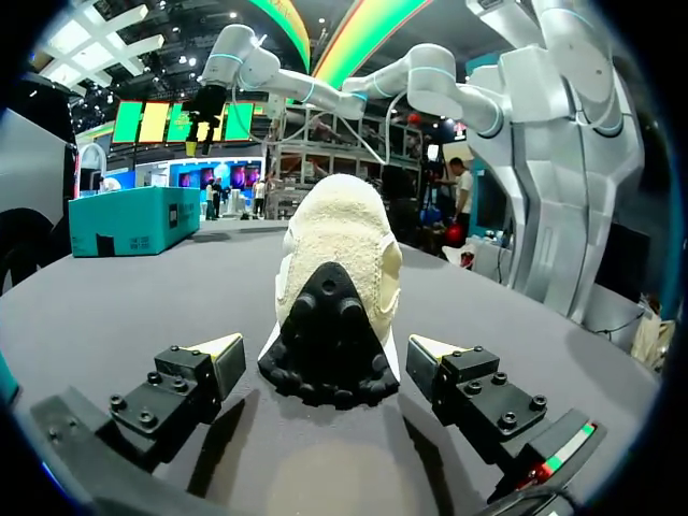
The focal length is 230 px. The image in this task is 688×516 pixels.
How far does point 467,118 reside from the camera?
446 millimetres

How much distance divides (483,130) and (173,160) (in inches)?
231.72

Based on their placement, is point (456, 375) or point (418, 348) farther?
point (418, 348)

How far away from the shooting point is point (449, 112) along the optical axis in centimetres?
42.9

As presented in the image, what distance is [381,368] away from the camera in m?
0.114

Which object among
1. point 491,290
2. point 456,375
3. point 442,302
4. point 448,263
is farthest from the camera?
point 448,263

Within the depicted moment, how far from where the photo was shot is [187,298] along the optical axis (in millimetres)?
219

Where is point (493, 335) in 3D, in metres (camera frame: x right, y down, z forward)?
(0.159, 0.080, 0.181)

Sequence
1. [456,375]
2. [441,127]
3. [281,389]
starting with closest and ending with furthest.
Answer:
[456,375] < [281,389] < [441,127]

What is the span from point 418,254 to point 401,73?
491mm

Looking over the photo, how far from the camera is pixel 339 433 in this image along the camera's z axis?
9.3 cm

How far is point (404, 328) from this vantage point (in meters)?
0.203

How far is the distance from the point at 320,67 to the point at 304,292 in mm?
5884

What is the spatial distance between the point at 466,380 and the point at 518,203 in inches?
28.26

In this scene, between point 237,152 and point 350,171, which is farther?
point 237,152

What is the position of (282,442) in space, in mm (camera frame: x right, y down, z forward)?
(-28, 93, 84)

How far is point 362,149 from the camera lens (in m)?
2.414

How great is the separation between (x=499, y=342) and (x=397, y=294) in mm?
147

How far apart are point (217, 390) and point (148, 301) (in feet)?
0.695

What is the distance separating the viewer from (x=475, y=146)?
55.9 cm

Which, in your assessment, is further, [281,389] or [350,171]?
[350,171]

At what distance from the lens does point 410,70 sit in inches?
15.17

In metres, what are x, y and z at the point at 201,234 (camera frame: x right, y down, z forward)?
(-0.394, -0.066, 0.576)
